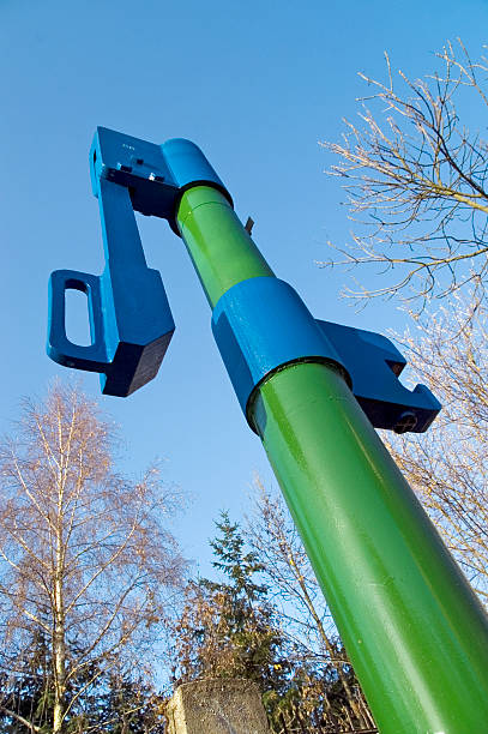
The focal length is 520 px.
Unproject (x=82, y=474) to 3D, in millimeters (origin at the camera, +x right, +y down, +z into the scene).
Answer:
(-2716, 1800, 8664)

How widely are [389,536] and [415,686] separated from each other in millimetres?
239

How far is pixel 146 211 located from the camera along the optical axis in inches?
84.2

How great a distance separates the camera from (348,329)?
181 cm

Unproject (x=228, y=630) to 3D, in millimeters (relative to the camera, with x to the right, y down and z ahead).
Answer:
(-363, 6123, 12016)

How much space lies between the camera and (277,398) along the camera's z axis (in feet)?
4.01

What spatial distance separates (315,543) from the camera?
1.03 m

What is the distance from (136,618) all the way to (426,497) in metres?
4.74

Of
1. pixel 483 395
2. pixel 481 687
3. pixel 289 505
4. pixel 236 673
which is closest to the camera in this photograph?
pixel 481 687

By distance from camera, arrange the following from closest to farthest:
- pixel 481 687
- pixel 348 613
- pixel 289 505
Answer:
pixel 481 687
pixel 348 613
pixel 289 505

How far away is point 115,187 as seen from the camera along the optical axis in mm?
2057

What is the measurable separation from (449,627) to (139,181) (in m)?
1.86

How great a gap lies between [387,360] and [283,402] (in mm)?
722

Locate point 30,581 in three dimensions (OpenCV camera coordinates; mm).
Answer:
(-3067, 3076, 7422)

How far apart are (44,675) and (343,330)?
8448 mm

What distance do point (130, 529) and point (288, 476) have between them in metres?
7.87

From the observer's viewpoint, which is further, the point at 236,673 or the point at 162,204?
the point at 236,673

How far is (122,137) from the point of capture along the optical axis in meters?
2.31

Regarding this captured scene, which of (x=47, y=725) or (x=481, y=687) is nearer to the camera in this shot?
(x=481, y=687)

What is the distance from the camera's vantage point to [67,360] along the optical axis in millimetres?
1415

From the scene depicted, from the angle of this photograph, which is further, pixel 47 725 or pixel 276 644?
pixel 276 644

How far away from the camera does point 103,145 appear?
2186 millimetres

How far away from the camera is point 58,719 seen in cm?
628
